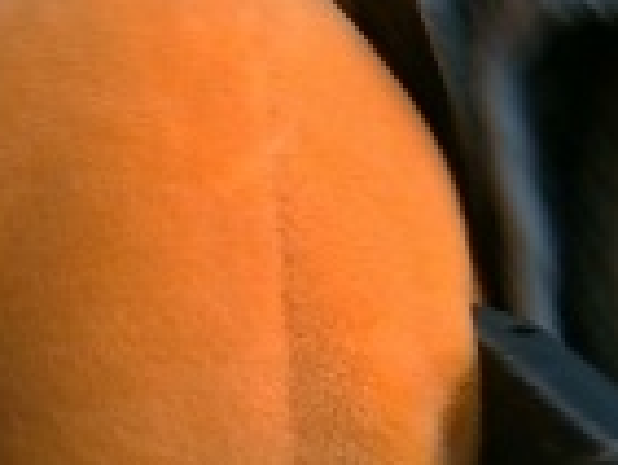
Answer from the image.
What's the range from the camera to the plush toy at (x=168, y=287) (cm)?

about 8.1 centimeters

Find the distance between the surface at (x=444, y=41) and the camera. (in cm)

about 13.9 centimeters

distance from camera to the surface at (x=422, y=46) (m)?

about 0.140 meters

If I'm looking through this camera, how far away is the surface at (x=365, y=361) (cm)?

about 8.5 centimeters

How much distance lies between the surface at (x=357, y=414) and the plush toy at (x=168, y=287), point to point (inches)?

about 0.8 inches

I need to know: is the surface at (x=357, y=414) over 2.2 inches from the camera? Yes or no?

yes

